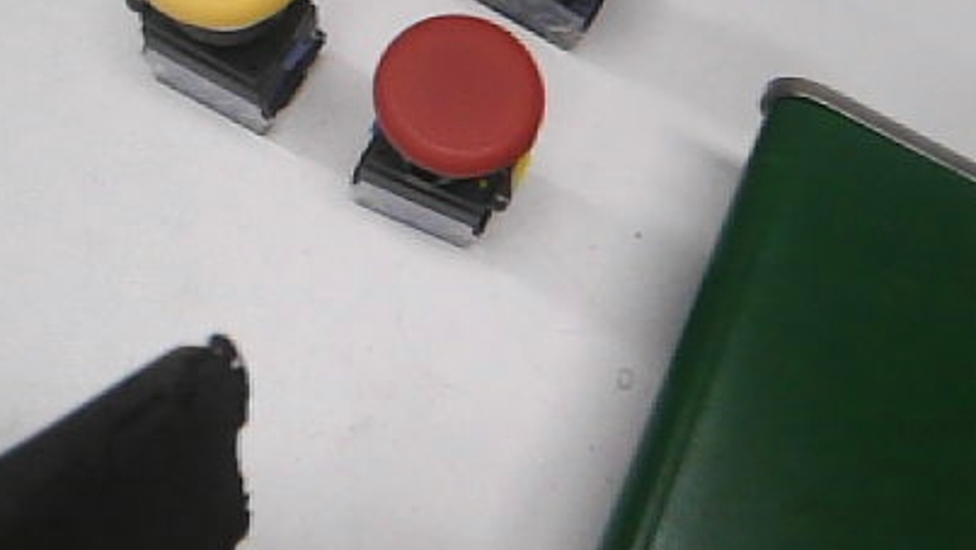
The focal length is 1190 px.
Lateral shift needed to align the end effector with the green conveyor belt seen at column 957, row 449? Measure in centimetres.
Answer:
Right 7.0 centimetres.
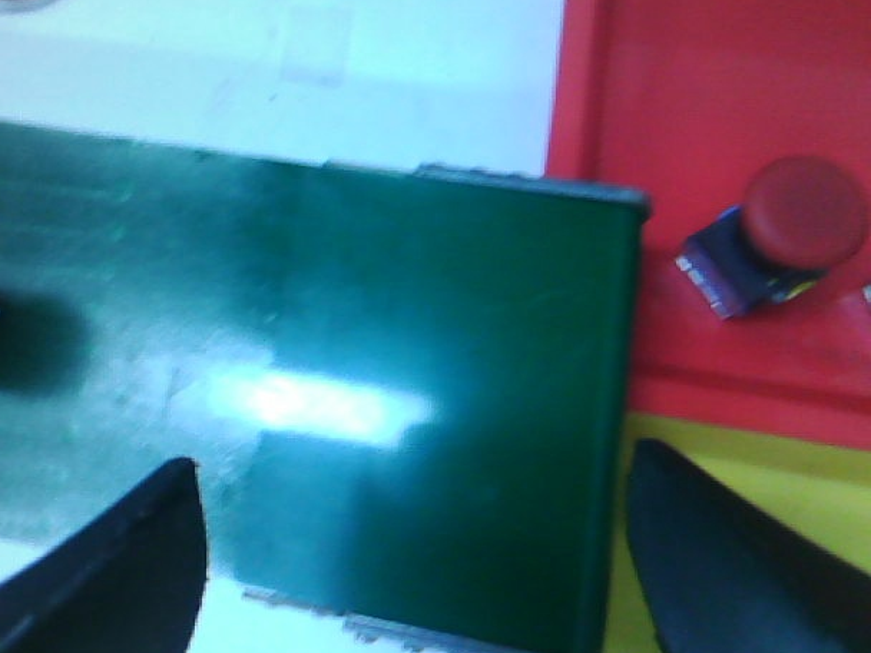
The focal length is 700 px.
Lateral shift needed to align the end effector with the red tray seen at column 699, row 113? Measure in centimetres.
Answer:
Right 12.5 centimetres.
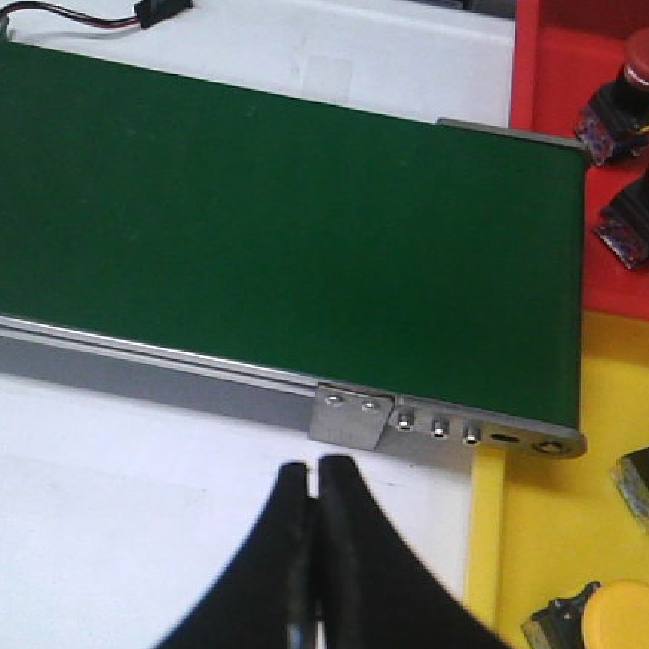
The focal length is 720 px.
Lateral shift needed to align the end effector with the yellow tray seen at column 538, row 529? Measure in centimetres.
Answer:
Right 10.5 centimetres.
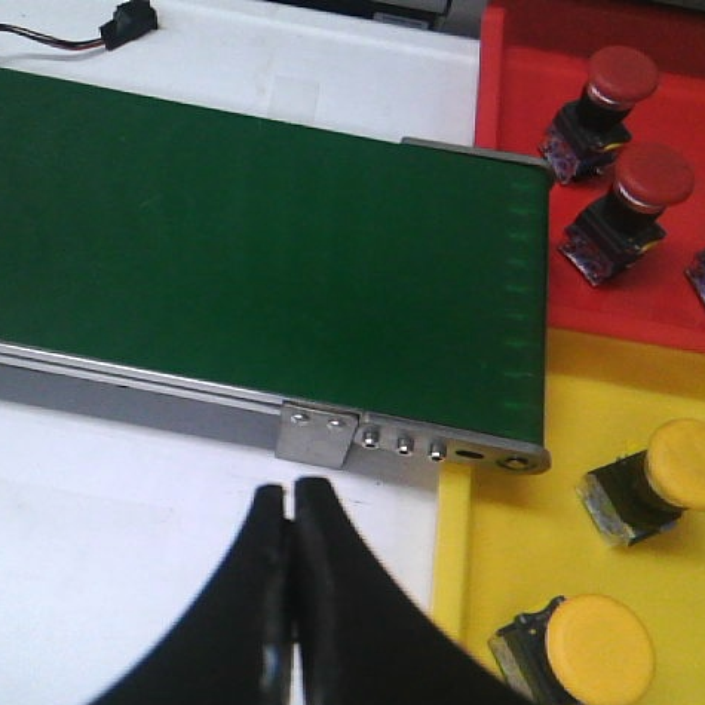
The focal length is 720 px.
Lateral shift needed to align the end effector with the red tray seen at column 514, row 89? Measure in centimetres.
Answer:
Right 15.2 centimetres.
